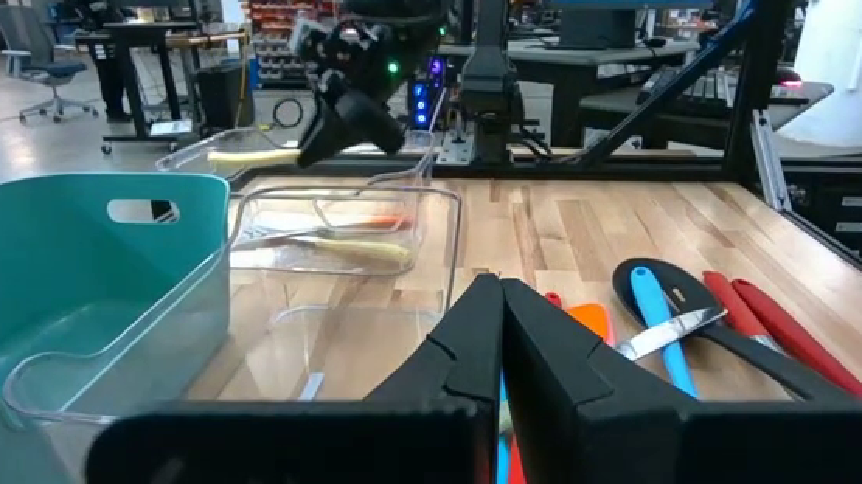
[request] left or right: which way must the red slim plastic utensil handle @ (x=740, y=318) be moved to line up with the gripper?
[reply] left
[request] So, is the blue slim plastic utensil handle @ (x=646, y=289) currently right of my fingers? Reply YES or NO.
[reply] YES
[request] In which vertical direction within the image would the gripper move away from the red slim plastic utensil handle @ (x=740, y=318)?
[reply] up
